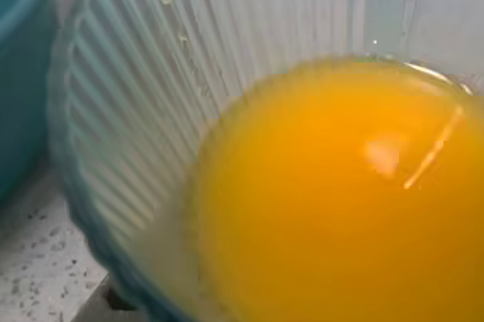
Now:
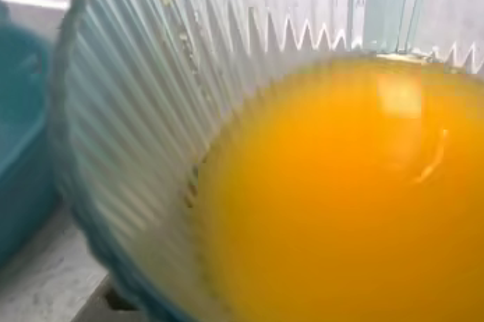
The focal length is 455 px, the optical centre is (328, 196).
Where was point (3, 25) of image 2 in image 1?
out of view
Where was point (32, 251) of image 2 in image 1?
[18, 218]
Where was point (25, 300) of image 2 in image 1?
[5, 285]
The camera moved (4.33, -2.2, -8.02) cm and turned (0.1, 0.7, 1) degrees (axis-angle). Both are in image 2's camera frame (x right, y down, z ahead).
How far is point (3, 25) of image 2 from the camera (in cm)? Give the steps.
Same point in image 1: out of view, so can't triangulate
Depth by eye ≈ 26.3 cm
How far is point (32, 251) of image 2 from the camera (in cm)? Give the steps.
Same point in image 1: (18, 218)
Lens distortion: small
Corrected for the turn = (18, 218) rotated by (-0.1, -0.7, -1) degrees = (10, 224)
Shift in y = 224 - 251 = -27 px
Pixels from centre = 224 - 196 = 28 px
Depth = (focal length × move down - pixels from centre × move ahead) / shift = (455 × (-2.2) - 28 × (-8.02)) / (-27) = (-1001 - (-224.56)) / (-27) = -776.44 / (-27) = 28.8 cm
